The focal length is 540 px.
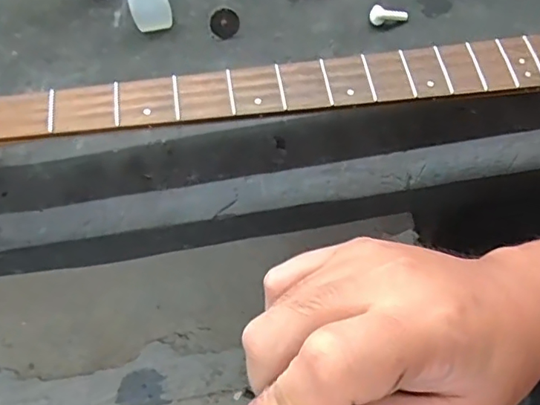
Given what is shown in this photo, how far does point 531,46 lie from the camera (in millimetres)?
428

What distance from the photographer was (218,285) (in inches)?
45.70

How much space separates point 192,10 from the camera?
542 mm

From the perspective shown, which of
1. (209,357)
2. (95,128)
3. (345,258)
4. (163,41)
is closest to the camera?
(345,258)

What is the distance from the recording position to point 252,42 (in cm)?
51.5

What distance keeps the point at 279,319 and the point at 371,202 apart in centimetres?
26.7

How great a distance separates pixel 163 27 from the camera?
1.721ft

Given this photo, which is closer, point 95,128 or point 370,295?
point 370,295

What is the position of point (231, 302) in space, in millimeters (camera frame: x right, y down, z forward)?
(-73, 210, 1147)

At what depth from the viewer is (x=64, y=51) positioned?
526 mm

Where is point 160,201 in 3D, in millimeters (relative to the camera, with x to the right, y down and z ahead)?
(-82, -1, 431)

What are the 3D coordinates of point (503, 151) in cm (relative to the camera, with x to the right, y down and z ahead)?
(19.4, -4.2, 42.5)

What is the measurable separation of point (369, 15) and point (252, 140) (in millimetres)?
174

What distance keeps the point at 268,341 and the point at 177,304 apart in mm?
1007

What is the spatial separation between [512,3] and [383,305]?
17.71 inches

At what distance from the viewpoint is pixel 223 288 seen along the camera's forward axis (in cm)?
115.9

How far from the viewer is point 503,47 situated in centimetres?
43.1

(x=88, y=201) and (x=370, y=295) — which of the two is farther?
(x=88, y=201)

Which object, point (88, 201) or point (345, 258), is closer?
point (345, 258)

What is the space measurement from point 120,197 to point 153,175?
30 mm

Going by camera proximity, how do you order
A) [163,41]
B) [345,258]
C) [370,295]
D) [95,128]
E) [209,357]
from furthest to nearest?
[209,357] → [163,41] → [95,128] → [345,258] → [370,295]

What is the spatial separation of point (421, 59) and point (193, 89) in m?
0.182

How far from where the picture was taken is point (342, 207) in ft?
1.437
